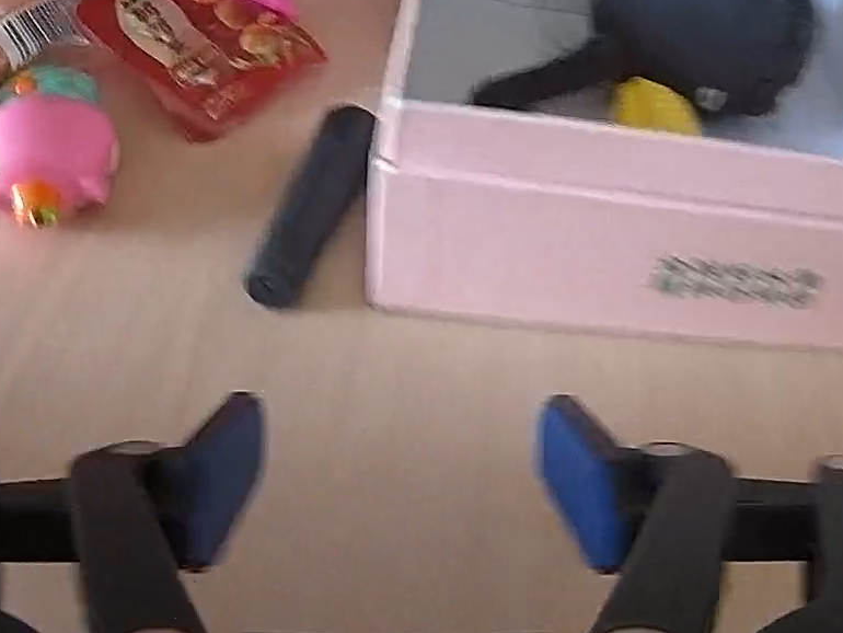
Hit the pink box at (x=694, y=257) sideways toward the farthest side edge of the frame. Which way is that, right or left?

Left

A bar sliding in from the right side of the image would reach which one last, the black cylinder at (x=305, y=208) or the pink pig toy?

The pink pig toy

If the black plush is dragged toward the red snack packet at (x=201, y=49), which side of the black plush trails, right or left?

Right

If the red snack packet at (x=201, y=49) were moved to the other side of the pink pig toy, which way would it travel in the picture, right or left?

Left

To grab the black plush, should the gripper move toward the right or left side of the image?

Right

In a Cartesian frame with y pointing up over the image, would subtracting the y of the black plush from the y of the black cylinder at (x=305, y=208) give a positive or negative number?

Negative

